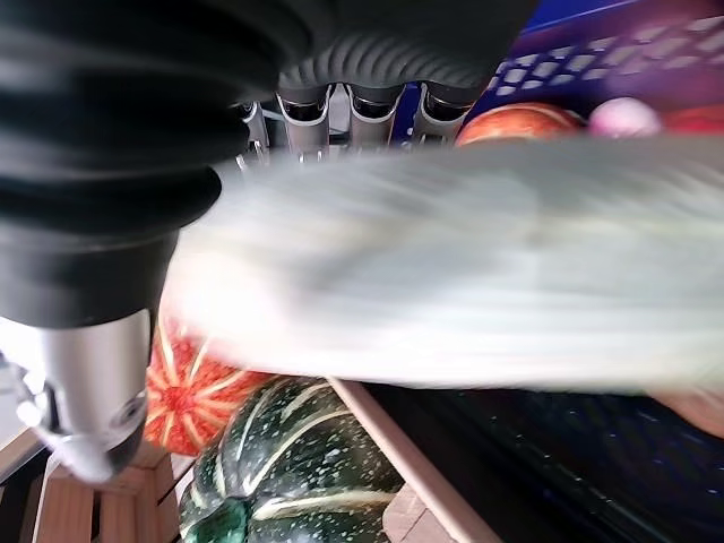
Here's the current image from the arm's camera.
nearest pick (the surface at [295, 518], the surface at [473, 85]) = surface at [473, 85]
farthest of the surface at [18, 259] and the surface at [629, 86] = surface at [629, 86]
lens-to-surface at [77, 404] distance (inches) = 2.8
further back: the surface at [584, 83] or the surface at [390, 34] = surface at [584, 83]
d(the surface at [584, 83], the surface at [295, 518]) (inches) = 17.2
